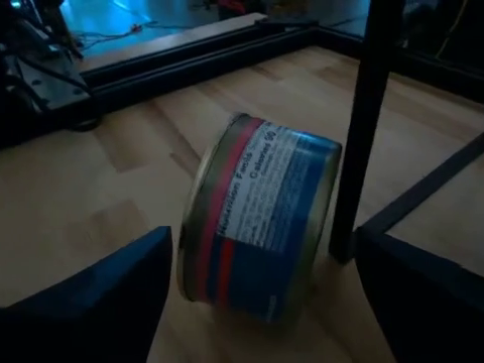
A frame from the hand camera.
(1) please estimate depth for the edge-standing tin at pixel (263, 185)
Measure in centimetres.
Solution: Approximately 11.0 centimetres
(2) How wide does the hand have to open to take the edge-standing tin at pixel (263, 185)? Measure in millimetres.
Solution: Approximately 45 millimetres
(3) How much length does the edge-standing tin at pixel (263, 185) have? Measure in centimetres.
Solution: Approximately 6.9 centimetres
